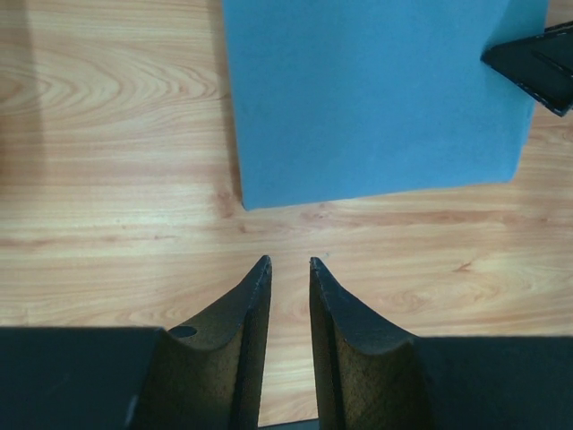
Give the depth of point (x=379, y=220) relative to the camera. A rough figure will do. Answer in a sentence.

The estimated depth of point (x=379, y=220) from the camera is 356 mm.

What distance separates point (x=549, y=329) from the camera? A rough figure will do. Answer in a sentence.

In this image, the depth of point (x=549, y=329) is roughly 476 mm.

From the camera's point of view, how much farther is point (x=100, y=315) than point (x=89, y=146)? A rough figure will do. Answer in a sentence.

The depth offset of point (x=100, y=315) relative to point (x=89, y=146) is 51 mm.

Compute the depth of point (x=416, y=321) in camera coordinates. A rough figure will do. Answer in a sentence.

Looking through the camera, point (x=416, y=321) is about 416 mm away.

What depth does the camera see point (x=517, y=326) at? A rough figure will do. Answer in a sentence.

Looking through the camera, point (x=517, y=326) is about 460 mm away.

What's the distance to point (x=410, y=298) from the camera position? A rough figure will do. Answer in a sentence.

From the viewpoint of this photo, point (x=410, y=298) is 401 mm away.

